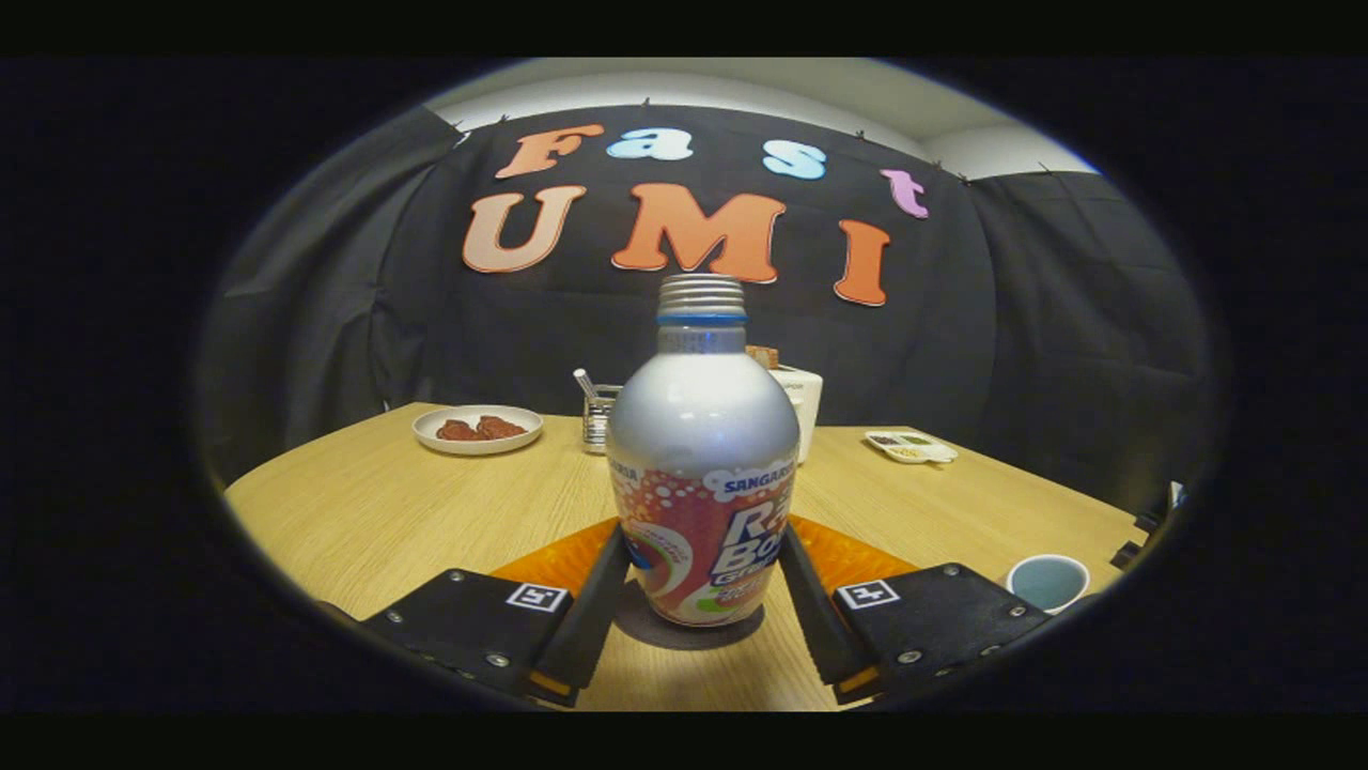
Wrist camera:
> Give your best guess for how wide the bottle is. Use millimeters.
59 mm
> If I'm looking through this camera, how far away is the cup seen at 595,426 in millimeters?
450 mm
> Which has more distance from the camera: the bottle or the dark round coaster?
The dark round coaster
